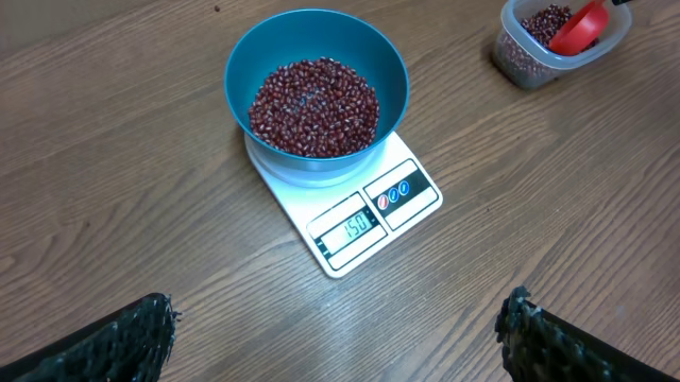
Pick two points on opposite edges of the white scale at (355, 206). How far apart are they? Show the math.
Physical size ~ 14.9 cm
Edges: (286, 210), (398, 136)
Size in pixels = sqrt((398 - 286)**2 + (210 - 136)**2) = 134 px
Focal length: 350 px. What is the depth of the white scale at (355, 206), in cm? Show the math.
Depth = focal length * physical size / size in pixels = 350 * 14.9 / 134 = 38.9 cm
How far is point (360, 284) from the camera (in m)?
0.348
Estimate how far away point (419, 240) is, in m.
0.372
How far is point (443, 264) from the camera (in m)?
0.365
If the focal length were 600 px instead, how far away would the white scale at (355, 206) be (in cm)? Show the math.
Depth = focal length * physical size / size in pixels = 600 * 14.9 / 134 = 66.7 cm
